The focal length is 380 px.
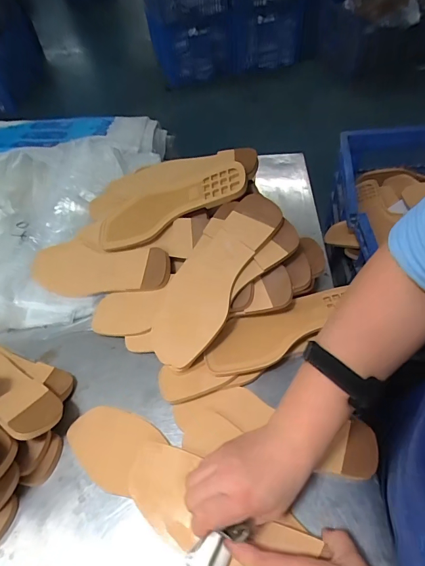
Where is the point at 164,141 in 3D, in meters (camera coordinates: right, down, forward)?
(-0.121, -0.357, 0.963)

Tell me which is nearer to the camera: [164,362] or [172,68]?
[164,362]

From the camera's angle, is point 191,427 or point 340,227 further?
point 340,227

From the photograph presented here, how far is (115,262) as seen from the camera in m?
0.58

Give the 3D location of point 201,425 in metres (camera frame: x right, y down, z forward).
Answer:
(-0.014, 0.178, 0.485)

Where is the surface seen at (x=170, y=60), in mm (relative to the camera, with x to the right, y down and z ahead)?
(-135, -717, 1227)

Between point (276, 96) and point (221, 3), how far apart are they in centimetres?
35.1

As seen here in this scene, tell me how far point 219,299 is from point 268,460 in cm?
20.6

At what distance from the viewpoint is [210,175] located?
55.4 cm

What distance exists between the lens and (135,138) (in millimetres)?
876

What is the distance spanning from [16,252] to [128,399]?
31.1cm

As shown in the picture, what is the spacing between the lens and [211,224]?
0.53 metres

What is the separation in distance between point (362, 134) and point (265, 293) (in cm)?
37.5

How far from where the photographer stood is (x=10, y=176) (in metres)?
0.69

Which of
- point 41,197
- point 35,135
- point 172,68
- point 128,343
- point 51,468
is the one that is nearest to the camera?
point 51,468

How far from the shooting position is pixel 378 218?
0.65 m

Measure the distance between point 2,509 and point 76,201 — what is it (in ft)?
1.50

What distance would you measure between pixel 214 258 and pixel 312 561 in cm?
34.0

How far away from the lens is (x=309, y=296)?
545 millimetres

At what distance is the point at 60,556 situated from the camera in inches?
16.61

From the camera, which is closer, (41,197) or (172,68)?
(41,197)

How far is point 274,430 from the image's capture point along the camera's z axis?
374 millimetres

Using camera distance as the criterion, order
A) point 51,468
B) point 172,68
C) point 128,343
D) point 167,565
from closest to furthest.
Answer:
point 167,565
point 51,468
point 128,343
point 172,68
